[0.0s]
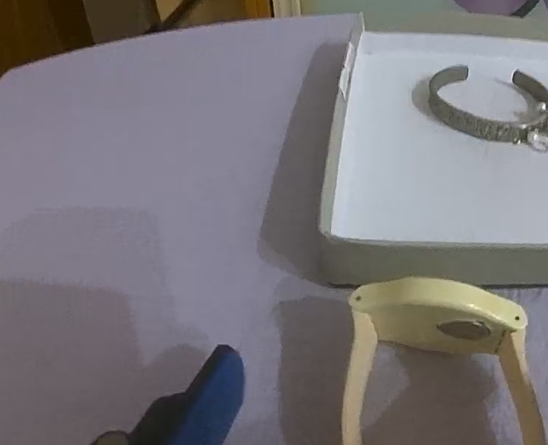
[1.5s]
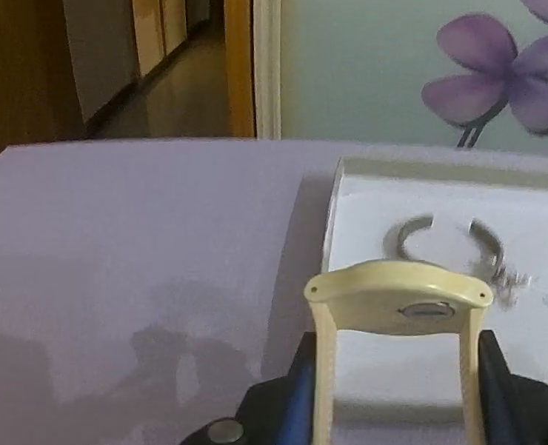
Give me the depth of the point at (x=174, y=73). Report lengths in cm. ~285.9 cm
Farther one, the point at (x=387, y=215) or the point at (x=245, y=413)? The point at (x=387, y=215)
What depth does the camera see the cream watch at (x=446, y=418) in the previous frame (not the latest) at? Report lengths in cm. ~11.6 cm
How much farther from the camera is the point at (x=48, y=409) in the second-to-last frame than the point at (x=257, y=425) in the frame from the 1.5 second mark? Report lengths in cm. 6.0 cm
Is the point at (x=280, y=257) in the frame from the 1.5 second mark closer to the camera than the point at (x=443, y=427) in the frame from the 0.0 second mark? No
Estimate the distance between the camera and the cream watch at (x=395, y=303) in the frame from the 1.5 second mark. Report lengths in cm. ~10.8 cm
